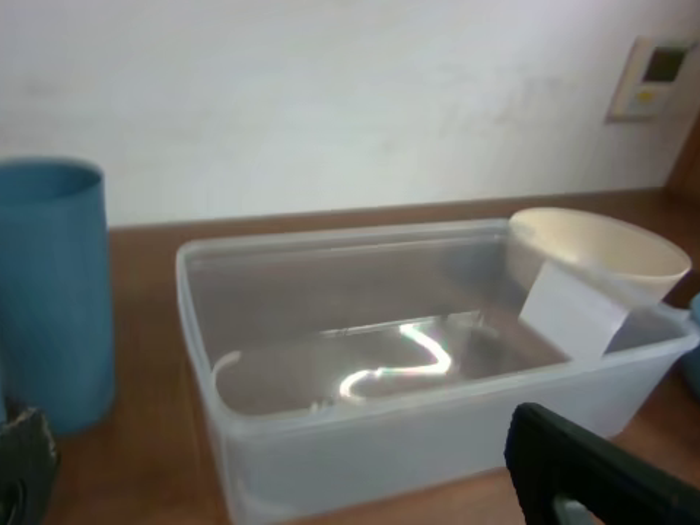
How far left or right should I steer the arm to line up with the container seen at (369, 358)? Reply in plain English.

From here, 0.072 metres to the right.

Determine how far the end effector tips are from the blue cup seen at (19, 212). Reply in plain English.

That's about 0.196 metres.

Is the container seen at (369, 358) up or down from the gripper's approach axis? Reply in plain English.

Shift down.

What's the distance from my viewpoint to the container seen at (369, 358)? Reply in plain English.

0.410 metres.

